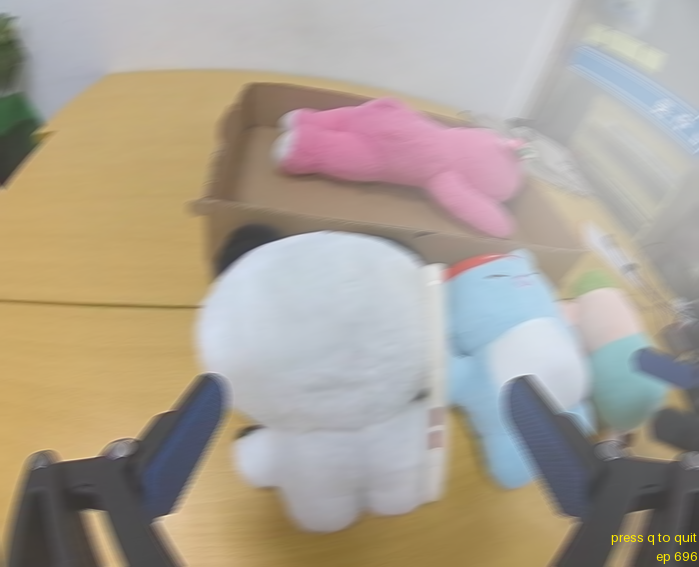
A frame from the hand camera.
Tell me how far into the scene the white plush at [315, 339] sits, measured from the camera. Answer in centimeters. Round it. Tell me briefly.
Looks like 17 centimeters.
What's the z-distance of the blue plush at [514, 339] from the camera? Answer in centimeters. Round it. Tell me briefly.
It's 23 centimeters away.
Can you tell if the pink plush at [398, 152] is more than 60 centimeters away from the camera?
no
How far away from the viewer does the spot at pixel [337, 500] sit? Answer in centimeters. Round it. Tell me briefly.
Roughly 17 centimeters.
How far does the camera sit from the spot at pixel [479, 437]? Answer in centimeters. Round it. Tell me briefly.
Depth: 23 centimeters.
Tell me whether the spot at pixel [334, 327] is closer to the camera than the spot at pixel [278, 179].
yes
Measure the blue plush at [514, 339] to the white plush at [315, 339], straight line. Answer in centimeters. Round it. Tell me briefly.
Looks like 15 centimeters.
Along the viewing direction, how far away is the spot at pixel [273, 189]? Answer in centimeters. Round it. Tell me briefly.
It's 39 centimeters away.
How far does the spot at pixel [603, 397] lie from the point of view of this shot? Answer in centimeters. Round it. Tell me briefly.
That's 25 centimeters.
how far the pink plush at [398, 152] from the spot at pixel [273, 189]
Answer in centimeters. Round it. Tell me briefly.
Roughly 16 centimeters.
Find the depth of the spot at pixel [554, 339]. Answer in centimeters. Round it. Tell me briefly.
Maybe 22 centimeters.
